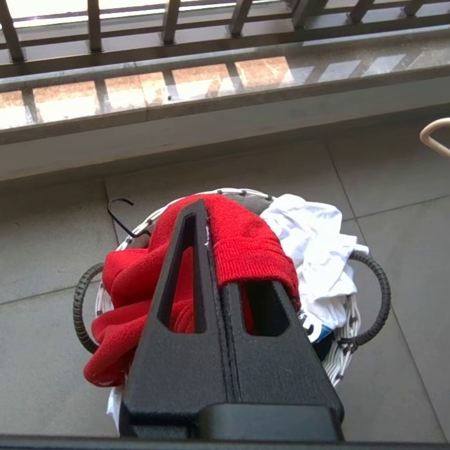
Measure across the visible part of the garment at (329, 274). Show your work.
Real size: about 18.2 cm
Endpoints: (300, 198), (346, 316)
Size in the image = sqrt((346 - 300)^2 + (316 - 198)^2) = 127 px
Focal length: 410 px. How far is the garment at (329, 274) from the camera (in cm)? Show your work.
Depth = focal length * real size / size in the image = 410 * 18.2 / 127 = 58.8 cm
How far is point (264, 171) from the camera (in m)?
1.017
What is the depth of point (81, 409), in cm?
81.2
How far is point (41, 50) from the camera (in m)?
0.657
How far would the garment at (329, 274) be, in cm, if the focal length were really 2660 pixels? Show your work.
Depth = focal length * real size / size in the image = 2660 * 18.2 / 127 = 381.2 cm
